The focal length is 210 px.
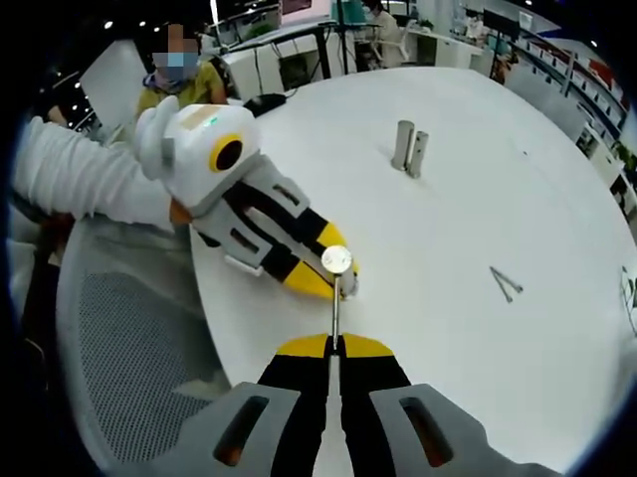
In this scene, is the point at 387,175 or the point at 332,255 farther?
the point at 387,175

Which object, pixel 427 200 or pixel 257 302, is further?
pixel 427 200

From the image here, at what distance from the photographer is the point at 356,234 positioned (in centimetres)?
21.2

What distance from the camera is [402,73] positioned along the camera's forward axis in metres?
0.46

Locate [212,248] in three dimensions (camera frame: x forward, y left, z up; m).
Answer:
(0.226, 0.139, -0.008)

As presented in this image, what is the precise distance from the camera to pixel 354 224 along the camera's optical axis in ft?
0.71

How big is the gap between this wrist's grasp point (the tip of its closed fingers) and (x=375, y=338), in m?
0.06

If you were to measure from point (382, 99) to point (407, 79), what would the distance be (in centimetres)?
19.5

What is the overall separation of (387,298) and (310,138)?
0.858ft

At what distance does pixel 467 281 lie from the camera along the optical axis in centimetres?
17.1

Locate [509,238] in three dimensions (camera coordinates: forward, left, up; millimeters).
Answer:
(183, -217, 4)

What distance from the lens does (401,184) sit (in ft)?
0.78

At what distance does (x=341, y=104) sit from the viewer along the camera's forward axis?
355 millimetres

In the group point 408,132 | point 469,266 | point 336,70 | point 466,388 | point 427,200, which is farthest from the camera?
point 336,70

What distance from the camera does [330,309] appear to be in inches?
7.04

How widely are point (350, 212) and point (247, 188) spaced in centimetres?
11.3

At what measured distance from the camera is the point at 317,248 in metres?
0.17

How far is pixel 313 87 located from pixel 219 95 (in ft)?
1.96

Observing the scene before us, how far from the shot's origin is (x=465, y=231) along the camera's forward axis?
0.645ft

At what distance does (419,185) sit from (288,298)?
0.20 m

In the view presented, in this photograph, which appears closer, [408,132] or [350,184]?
[408,132]

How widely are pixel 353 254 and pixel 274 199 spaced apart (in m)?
0.09

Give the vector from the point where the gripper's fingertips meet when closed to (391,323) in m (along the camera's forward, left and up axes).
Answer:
(0.040, -0.050, -0.008)

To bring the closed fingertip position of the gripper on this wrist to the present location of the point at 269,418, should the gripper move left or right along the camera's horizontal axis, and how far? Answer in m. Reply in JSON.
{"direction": "left", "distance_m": 0.020}

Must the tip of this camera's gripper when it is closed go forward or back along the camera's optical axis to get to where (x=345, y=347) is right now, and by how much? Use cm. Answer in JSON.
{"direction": "back", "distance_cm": 3.6}

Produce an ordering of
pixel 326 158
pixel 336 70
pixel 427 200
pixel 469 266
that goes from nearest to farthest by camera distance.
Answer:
1. pixel 469 266
2. pixel 427 200
3. pixel 326 158
4. pixel 336 70

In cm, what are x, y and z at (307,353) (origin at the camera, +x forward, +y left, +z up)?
(8.2, 0.9, -4.8)
